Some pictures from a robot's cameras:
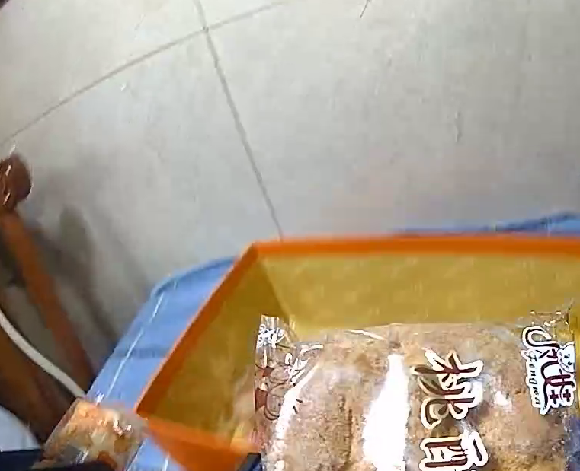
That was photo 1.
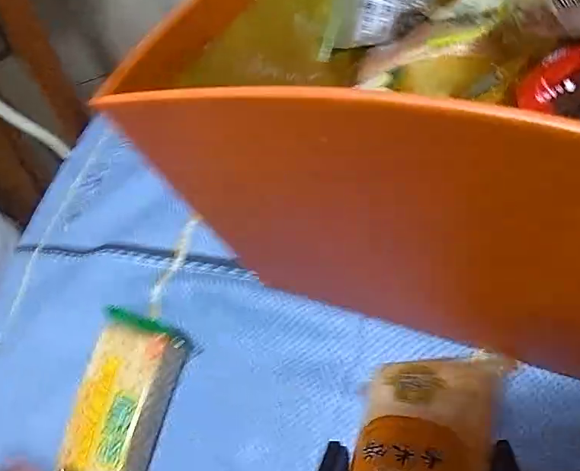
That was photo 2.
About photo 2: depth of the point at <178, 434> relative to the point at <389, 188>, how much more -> ~3.7 inches
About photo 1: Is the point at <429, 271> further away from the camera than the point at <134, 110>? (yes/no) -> no
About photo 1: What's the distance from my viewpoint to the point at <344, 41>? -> ~16.8 inches
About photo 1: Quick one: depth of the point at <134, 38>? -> ~19.6 inches
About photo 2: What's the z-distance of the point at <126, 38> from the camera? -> ~22.1 inches
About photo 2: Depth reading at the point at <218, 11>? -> ~5.9 inches
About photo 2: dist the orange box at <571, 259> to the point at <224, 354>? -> ~5.9 inches
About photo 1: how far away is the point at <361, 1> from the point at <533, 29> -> ~6.1 inches
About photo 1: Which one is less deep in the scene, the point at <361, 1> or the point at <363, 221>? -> the point at <361, 1>
